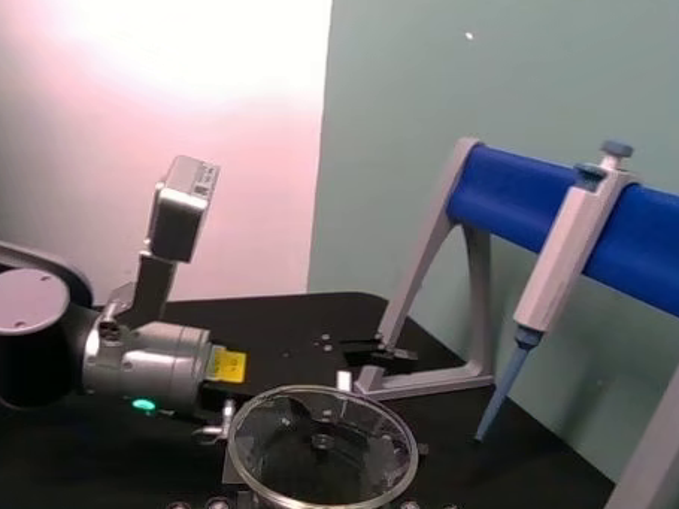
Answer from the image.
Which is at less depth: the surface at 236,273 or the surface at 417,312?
The surface at 417,312
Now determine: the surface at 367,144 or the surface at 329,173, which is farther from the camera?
The surface at 329,173
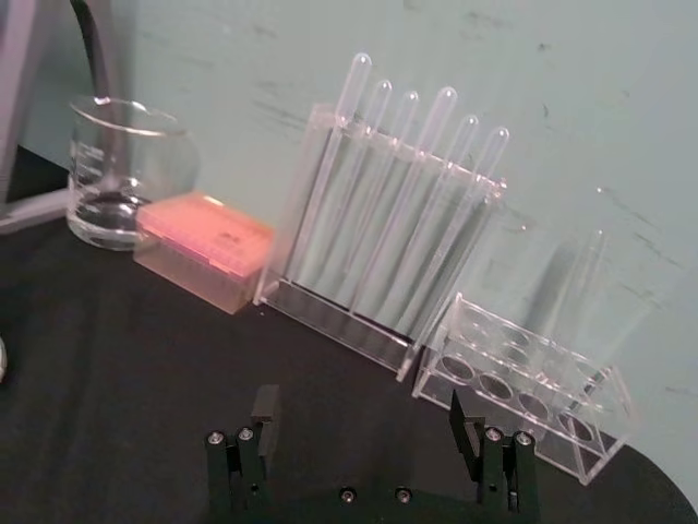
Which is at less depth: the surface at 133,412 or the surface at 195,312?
The surface at 133,412
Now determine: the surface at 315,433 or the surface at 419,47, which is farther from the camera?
The surface at 419,47
